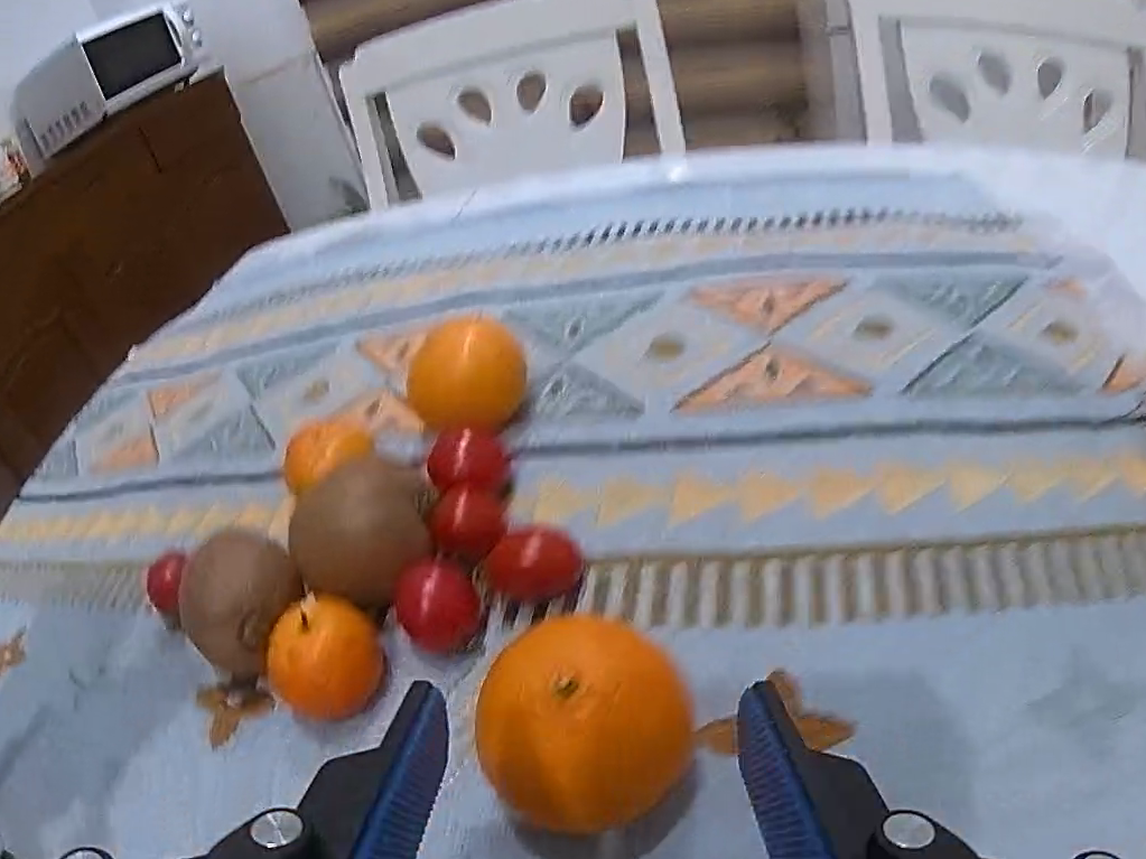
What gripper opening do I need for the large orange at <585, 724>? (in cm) Approx. 5.7 centimetres
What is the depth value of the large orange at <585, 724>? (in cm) Approx. 15.7 centimetres
